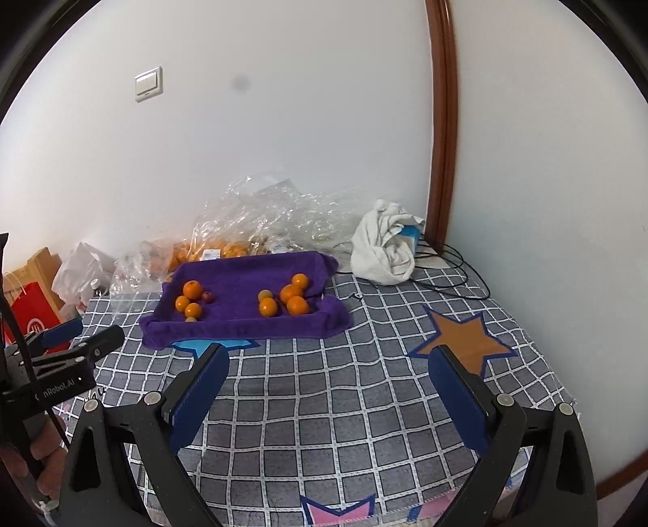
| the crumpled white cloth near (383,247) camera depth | 51.2 centimetres. |
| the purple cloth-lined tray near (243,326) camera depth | 37.7 centimetres. |
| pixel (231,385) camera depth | 31.1 centimetres. |
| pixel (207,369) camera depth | 8.6 centimetres. |
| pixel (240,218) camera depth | 61.1 centimetres. |
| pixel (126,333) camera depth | 37.4 centimetres. |
